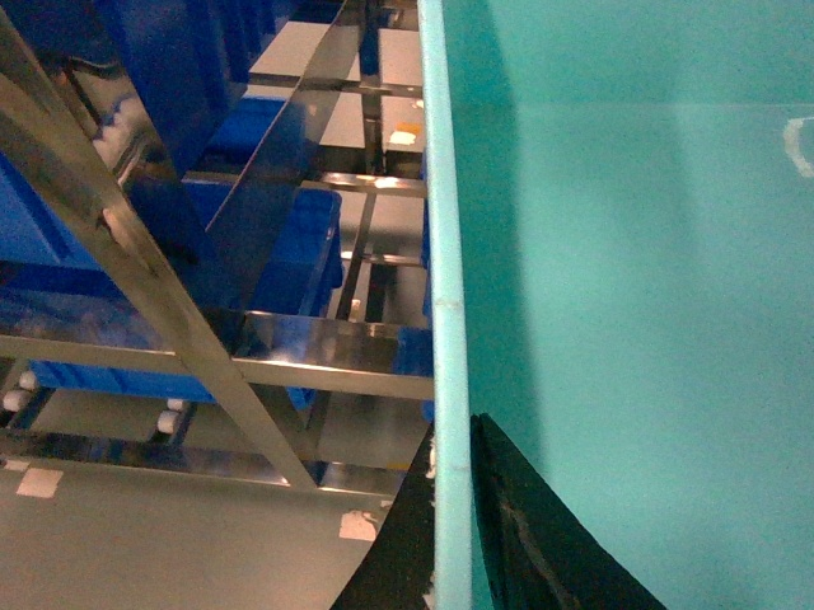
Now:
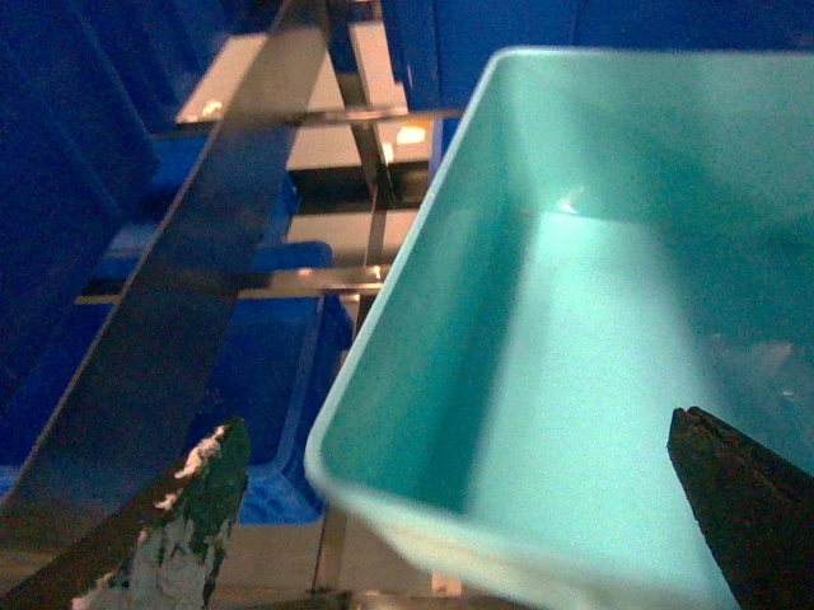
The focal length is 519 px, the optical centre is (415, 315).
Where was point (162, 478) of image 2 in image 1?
on the gripper
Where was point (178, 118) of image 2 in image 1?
[249, 73]
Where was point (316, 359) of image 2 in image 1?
[319, 283]
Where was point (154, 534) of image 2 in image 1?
on the gripper
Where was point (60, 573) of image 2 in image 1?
on the gripper
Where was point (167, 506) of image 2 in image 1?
on the gripper
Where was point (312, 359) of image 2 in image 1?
[317, 281]
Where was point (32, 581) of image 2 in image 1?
on the gripper
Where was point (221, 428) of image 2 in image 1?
on the gripper
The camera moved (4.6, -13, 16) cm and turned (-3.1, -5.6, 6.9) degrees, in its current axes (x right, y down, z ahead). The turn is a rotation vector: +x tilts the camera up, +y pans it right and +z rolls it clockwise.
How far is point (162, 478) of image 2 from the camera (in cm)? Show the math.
In image 1: it moves with the camera, so can't triangulate
Depth ≈ 7.8 cm
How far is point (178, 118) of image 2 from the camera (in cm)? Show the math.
In image 1: (249, 73)
Lens distortion: small
Without the rotation = (249, 73) rotated by (3.1, 5.6, -6.9) degrees = (271, 64)
Parallax in x = 271 − 178 = 93 px
Pixels from centre = 271 − 415 = -144 px
Depth = (focal length × move right − pixels from centre × move ahead) / parallax = (519 × 4.6 − (-144) × 16) / 93 = (2387.4 − (-2304)) / 93 = 4691.4 / 93 = 50.4 cm
